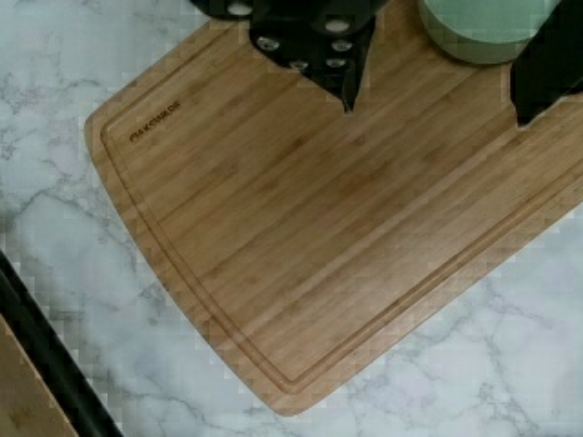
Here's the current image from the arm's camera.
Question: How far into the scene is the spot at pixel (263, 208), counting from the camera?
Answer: Roughly 44 cm from the viewpoint.

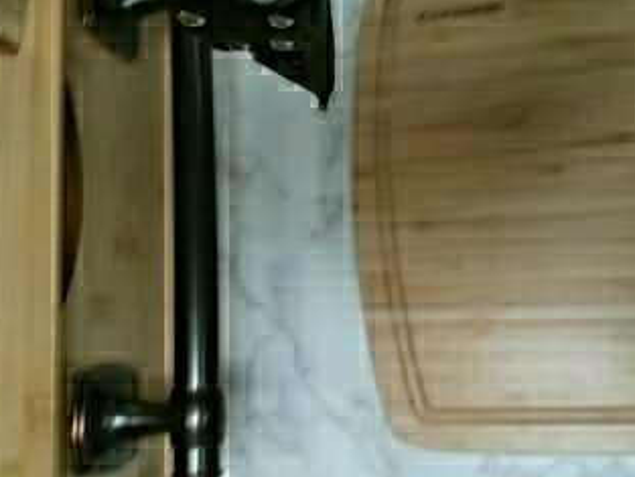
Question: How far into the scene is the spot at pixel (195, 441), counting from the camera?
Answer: Roughly 30 cm from the viewpoint.

